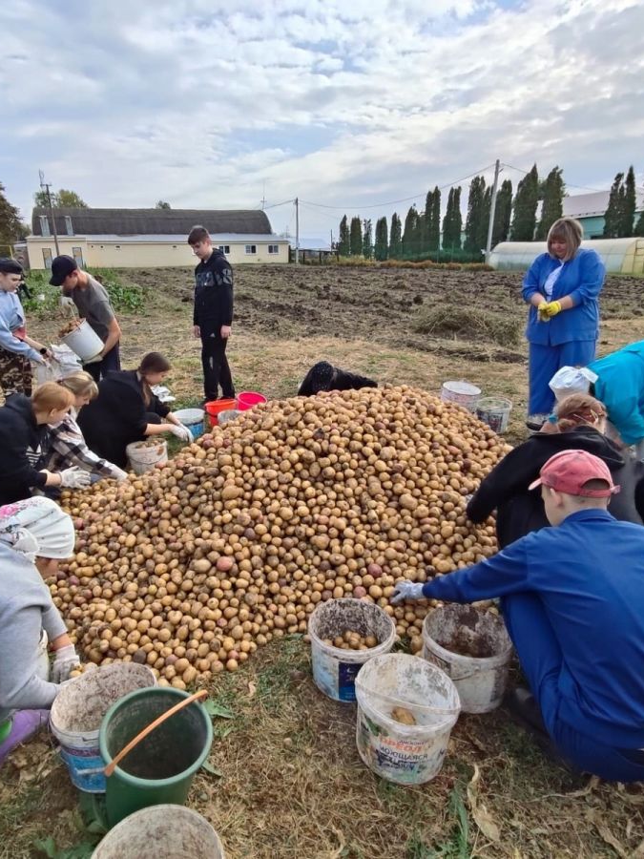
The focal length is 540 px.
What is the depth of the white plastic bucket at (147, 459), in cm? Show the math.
Opposite edges: (126, 455), (168, 455)
Physical span ~ 36.0 cm
Apparent span = 168 - 126 = 42 px
Distance = focal length * physical span / apparent span = 540 * 36.0 / 42 = 462.9 cm
